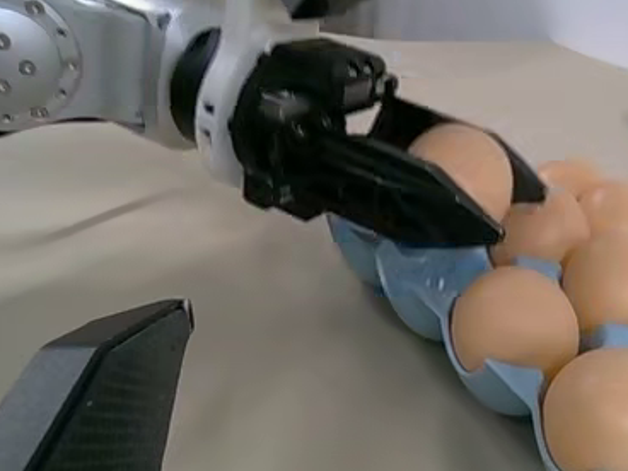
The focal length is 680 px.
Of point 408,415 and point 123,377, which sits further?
point 408,415

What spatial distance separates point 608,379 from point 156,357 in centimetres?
14.3

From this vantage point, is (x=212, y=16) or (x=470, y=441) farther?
(x=212, y=16)

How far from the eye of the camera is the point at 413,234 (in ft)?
0.780

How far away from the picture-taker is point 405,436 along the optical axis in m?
0.221

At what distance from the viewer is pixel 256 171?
0.249m

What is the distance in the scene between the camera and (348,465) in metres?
0.208

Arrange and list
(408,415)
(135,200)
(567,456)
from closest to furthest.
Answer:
(567,456), (408,415), (135,200)

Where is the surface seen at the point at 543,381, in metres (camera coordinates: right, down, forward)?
(0.074, 0.047, 0.208)

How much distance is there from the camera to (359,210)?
24.3 centimetres

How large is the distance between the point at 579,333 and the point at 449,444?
65 mm

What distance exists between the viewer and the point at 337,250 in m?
0.334

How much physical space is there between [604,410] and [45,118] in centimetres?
23.1

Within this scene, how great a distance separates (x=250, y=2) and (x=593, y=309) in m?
0.164

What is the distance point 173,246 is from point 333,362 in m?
0.115

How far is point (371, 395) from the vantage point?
240 millimetres

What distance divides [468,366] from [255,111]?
11.6 cm

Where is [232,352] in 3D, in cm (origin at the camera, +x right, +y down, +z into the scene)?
(-3.0, 4.5, 26.1)

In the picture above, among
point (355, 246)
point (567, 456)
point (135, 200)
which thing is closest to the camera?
point (567, 456)

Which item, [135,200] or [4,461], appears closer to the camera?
[4,461]

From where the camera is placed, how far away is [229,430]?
22.1cm

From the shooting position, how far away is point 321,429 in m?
0.223

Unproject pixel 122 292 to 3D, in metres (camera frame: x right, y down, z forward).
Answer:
(-0.081, 0.025, 0.297)
